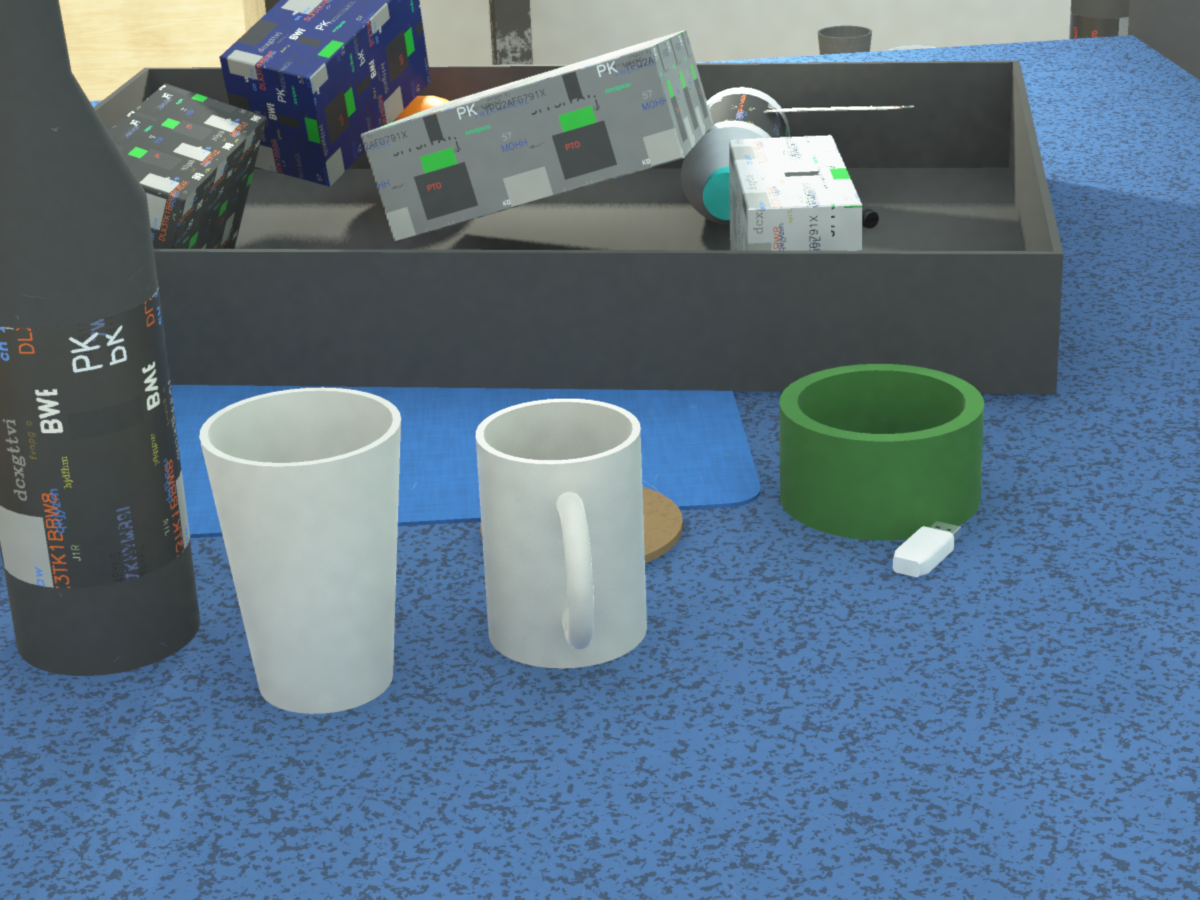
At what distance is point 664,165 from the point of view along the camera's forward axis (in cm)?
149.4

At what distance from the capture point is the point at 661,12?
12.965 ft

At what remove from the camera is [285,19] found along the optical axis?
1.351 meters

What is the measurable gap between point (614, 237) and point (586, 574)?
572 mm

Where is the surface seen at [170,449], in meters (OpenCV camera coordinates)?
(-0.172, 0.000, 0.873)

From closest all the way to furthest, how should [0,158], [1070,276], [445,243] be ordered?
[0,158] → [1070,276] → [445,243]

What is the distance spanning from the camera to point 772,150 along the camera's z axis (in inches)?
49.77

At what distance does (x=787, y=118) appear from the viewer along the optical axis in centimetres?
147.0

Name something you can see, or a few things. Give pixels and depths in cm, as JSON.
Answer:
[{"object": "mug", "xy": [562, 531], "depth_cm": 82.2}, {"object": "box", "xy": [326, 79], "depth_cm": 131.8}]

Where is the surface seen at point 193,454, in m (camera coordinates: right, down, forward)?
(-0.201, 0.002, 1.078)

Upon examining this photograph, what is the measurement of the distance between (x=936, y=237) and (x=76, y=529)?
654mm

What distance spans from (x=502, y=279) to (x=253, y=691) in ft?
1.070

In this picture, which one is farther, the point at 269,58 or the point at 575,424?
the point at 269,58

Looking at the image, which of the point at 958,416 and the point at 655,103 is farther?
the point at 655,103

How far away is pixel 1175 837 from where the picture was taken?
2.450 ft

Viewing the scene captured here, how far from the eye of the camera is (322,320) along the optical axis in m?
1.140

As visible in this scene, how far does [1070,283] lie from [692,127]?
0.239 metres

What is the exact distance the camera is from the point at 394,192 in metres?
1.170
